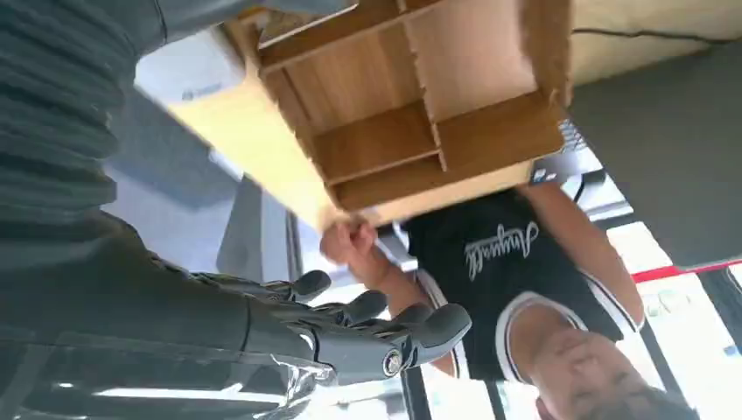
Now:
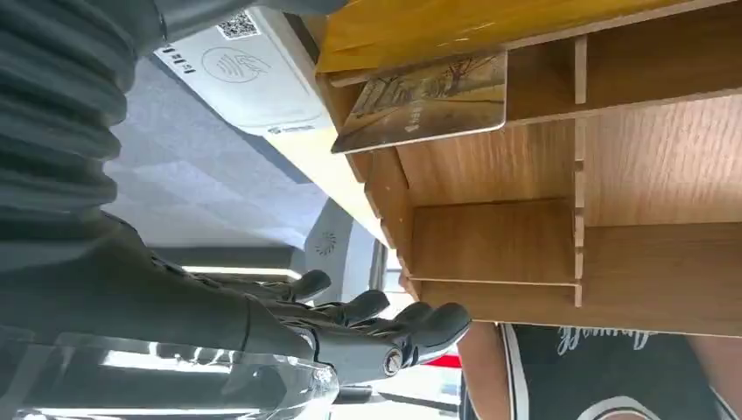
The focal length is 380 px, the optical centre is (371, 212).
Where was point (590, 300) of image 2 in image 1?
[452, 165]
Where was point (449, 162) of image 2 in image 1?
[335, 90]
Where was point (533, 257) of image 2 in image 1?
[407, 142]
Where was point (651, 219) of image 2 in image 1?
[475, 104]
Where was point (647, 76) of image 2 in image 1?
out of view
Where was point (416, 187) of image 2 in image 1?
[316, 117]
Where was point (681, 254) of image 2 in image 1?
[496, 121]
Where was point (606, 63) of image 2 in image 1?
out of view
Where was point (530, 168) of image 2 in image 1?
[391, 81]
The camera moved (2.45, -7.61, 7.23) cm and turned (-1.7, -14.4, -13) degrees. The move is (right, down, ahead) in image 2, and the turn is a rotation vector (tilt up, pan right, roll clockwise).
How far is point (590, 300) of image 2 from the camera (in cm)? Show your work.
Same point in image 1: (452, 165)
Lens distortion: small
Corrected for the turn = (452, 165) rotated by (1.7, 14.4, 13) degrees = (571, 181)
Disparity in y = 181 - 300 = -119 px
Pixels from centre = 181 - 212 = -31 px
Depth = (focal length × move down - pixels from centre × move ahead) / disparity = (380 × (-7.61) - (-31) × 7.23) / (-119) = (-2891.8 - (-224.13)) / (-119) = -2667.67 / (-119) = 22.4 cm
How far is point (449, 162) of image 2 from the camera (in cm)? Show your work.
Same point in image 1: (335, 90)
Lens distortion: small
Corrected for the turn = (335, 90) rotated by (1.7, 14.4, 13) degrees = (461, 81)
Disparity in y = 81 - 162 = -81 px
Pixels from centre = 81 - 212 = -131 px
Depth = (focal length × move down - pixels from centre × move ahead) / disparity = (380 × (-7.61) - (-131) × 7.23) / (-81) = (-2891.8 - (-947.13)) / (-81) = -1944.67 / (-81) = 24.0 cm
